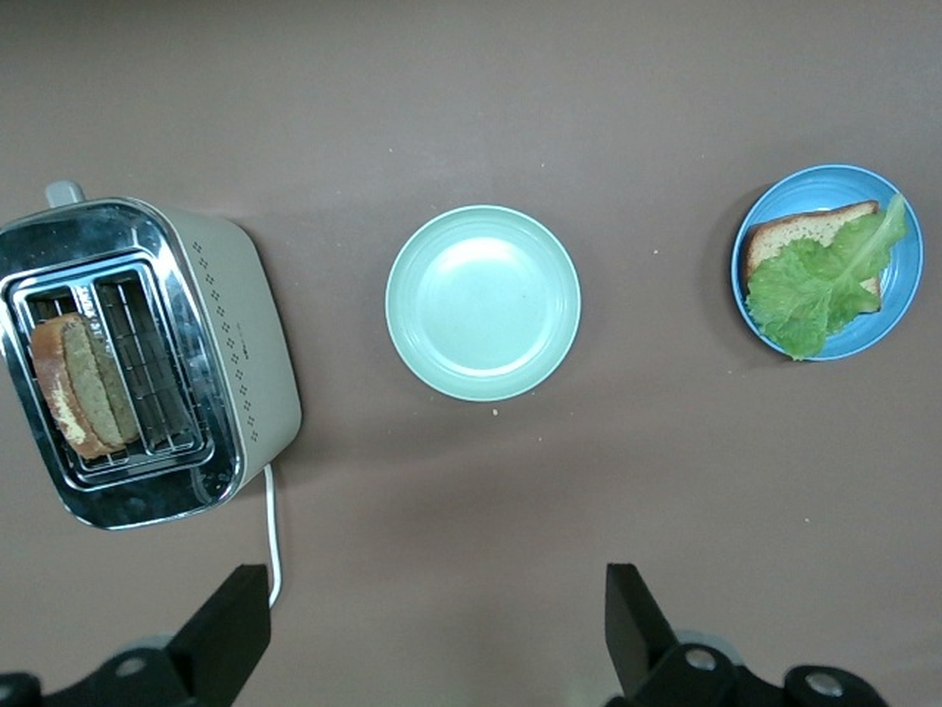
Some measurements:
**Estimate the camera-relative 3D coordinates of the toaster. Units: centimetres. Axes: x right, y down, z forward.**
(-22.7, -5.6, 41.8)

